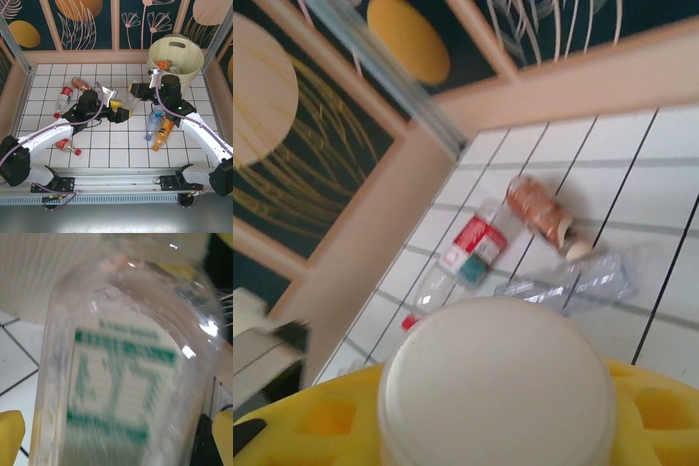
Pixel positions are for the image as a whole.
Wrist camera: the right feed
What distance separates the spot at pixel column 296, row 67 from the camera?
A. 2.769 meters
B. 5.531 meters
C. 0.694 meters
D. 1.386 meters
C
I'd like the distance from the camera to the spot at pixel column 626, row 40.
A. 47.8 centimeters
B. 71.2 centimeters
A
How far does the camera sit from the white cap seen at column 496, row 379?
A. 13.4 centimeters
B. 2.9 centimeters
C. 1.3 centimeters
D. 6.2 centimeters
D
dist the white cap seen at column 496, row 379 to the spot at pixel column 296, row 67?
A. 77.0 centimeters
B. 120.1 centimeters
A
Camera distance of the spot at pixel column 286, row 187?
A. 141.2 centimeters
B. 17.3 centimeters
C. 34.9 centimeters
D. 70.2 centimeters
D
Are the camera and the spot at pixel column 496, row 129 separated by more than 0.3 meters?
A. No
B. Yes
B
